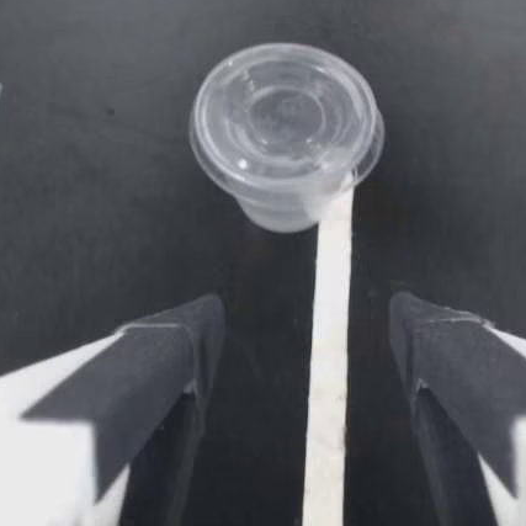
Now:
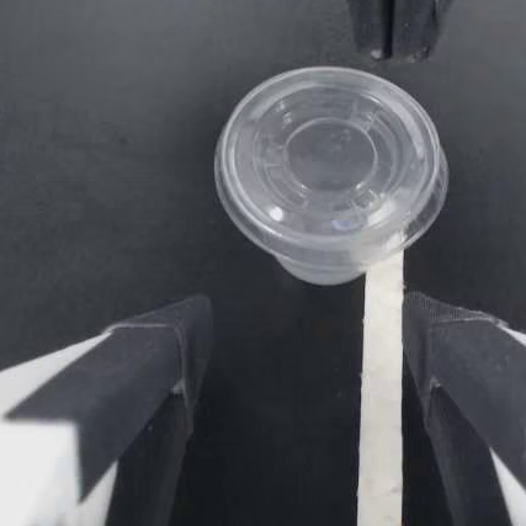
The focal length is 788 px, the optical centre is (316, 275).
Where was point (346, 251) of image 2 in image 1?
[300, 195]
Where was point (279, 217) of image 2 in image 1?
[243, 166]
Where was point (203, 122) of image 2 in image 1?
[181, 96]
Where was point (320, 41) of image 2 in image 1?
[283, 28]
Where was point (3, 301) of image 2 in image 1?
[7, 244]
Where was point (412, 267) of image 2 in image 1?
[358, 217]
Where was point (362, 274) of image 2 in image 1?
[315, 224]
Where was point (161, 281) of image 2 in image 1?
[144, 228]
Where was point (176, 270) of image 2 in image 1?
[157, 219]
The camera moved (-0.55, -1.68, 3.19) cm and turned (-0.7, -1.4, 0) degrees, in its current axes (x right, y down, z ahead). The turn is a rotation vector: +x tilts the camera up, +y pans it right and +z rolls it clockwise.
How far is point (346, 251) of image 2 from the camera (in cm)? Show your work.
In image 1: (300, 195)
Lens distortion: small
Corrected for the turn = (300, 195) rotated by (0.7, 1.4, 0) degrees = (319, 185)
Parallax in y = 185 - 251 = -66 px
Pixels from centre = 185 - 275 = -90 px
Depth = (focal length · move down - pixels from centre · move ahead) / parallax = (788 · (-1.68) - (-90) · 3.19) / (-66) = (-1323.84 - (-287.1)) / (-66) = -1036.74 / (-66) = 15.7 cm
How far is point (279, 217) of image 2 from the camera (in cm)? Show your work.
In image 1: (243, 166)
Lens distortion: small
Corrected for the turn = (243, 166) rotated by (0.7, 1.4, 0) degrees = (262, 156)
Parallax in y = 156 - 217 = -61 px
Pixels from centre = 156 - 275 = -119 px
Depth = (focal length · move down - pixels from centre · move ahead) / parallax = (788 · (-1.68) - (-119) · 3.19) / (-61) = (-1323.84 - (-379.61)) / (-61) = -944.23 / (-61) = 15.5 cm
